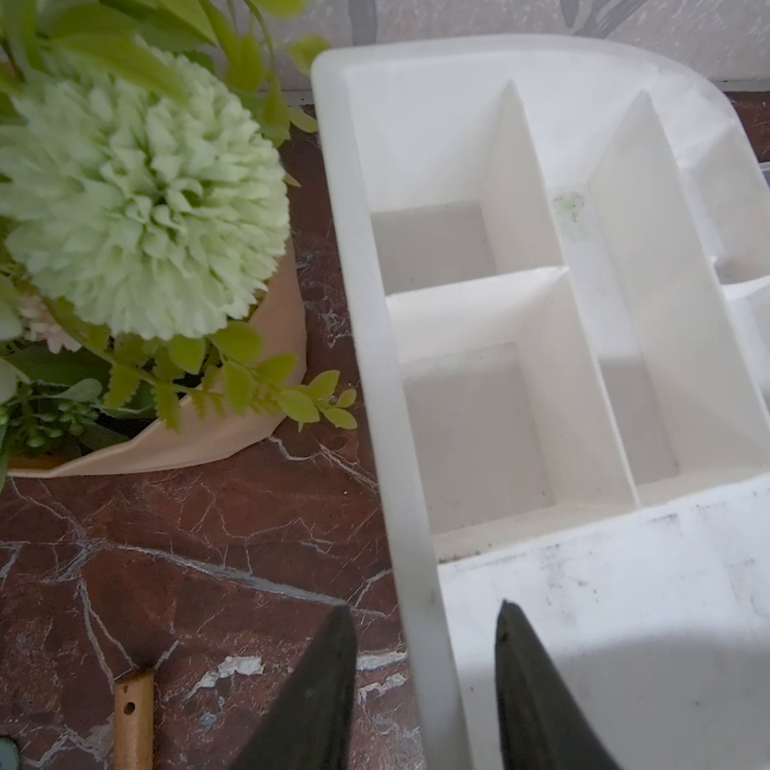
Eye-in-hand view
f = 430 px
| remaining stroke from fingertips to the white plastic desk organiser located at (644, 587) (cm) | 4 |
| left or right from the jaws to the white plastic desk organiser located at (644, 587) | right |
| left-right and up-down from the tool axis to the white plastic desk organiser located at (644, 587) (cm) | right by 8; down by 4 |
